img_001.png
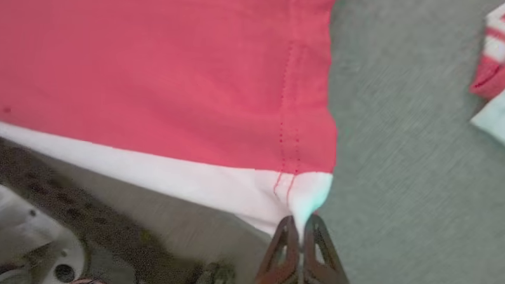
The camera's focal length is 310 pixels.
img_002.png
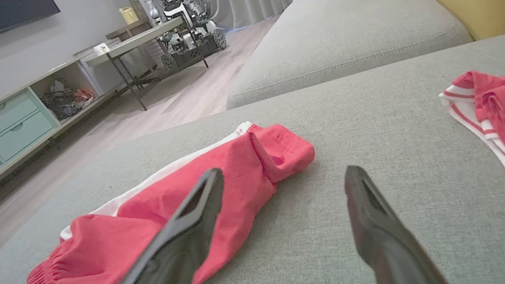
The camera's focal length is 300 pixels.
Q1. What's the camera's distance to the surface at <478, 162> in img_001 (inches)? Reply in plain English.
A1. About 6.4 inches from the camera.

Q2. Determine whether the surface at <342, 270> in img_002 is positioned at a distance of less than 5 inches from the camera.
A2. no

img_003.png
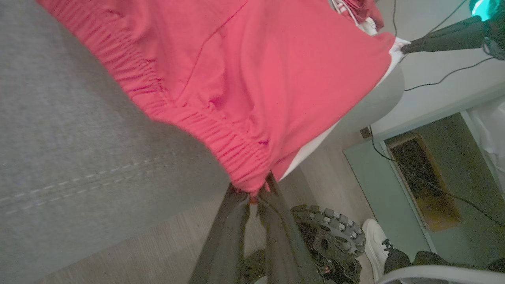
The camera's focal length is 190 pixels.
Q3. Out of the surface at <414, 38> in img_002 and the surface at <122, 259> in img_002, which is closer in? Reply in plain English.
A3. Closer: the surface at <122, 259> in img_002

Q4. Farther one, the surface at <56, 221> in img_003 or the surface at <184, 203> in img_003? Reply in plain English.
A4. The surface at <184, 203> in img_003 is the farther one.

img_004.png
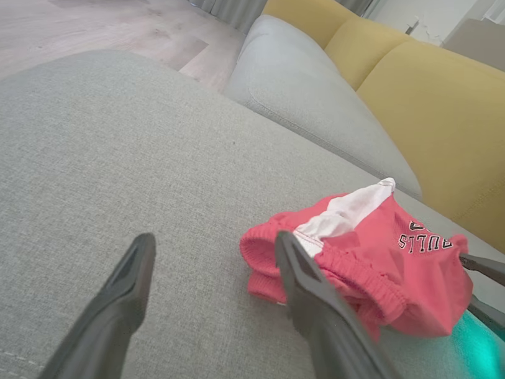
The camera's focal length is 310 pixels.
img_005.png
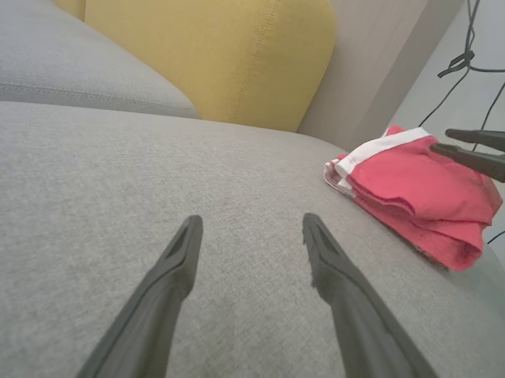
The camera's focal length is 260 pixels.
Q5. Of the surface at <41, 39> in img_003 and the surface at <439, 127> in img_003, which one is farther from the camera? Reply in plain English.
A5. Looks like the surface at <439, 127> in img_003.

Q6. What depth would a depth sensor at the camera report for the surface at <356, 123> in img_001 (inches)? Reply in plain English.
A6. The camera is 6.7 inches from the surface at <356, 123> in img_001.

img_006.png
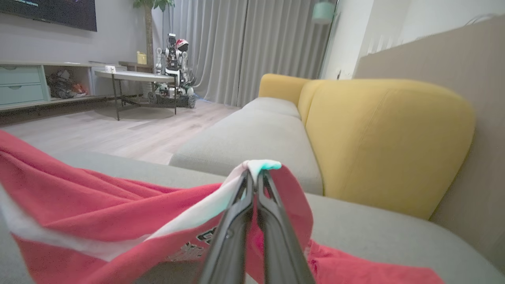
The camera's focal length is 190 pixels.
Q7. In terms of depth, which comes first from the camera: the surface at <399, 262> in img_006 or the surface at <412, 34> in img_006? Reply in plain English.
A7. The surface at <399, 262> in img_006 sits closer.

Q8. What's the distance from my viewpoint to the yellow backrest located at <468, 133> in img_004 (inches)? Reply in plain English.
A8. Its depth is about 33.5 inches.

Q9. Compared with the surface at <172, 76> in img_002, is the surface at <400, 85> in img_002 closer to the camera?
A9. yes

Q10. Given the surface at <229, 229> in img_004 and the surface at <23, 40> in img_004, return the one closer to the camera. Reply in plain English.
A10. The surface at <229, 229> in img_004.

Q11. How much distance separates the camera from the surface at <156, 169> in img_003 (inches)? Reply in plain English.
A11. Close to 5.4 inches.

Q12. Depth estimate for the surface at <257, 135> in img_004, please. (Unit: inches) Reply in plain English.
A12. Around 16.3 inches.

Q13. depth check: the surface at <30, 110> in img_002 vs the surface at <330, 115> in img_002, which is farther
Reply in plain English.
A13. I think the surface at <30, 110> in img_002.

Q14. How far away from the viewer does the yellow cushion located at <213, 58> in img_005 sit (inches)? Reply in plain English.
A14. It's roughly 23.6 inches from the lens.

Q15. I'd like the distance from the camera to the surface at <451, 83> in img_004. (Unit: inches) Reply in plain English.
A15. Roughly 39.6 inches from the viewpoint.

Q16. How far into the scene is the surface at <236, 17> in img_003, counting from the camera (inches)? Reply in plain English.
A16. Estimated at 6.6 inches.

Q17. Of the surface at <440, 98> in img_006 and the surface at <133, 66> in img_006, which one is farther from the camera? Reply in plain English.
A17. My answer is the surface at <133, 66> in img_006.

